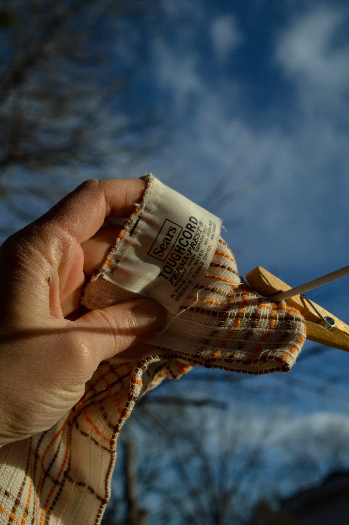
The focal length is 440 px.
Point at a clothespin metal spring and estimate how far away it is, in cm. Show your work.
Location: (324, 320)
Edges: (301, 293), (332, 327)
Size in the image = √((332 − 301)² + (327 − 293)²) = 46 px
True size ≈ 2.2 cm
Distance = focal length × true size ÷ size in the image = 440 × 2.2 ÷ 46 = 21.0 cm
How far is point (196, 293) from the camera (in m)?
0.200
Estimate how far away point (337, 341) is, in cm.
20.3
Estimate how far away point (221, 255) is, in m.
0.204
